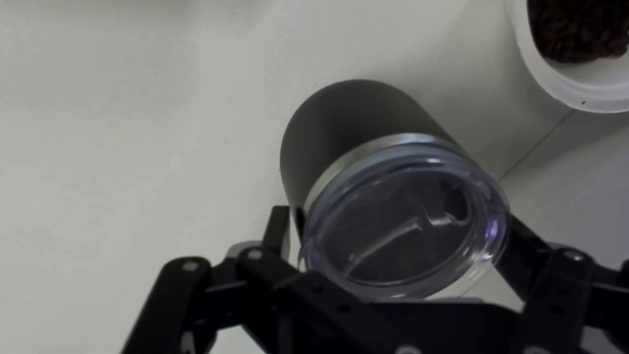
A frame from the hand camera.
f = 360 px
| camera depth of the white bowl | 19.0 cm |
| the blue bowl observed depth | not in frame |
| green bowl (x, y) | can't see any green bowl |
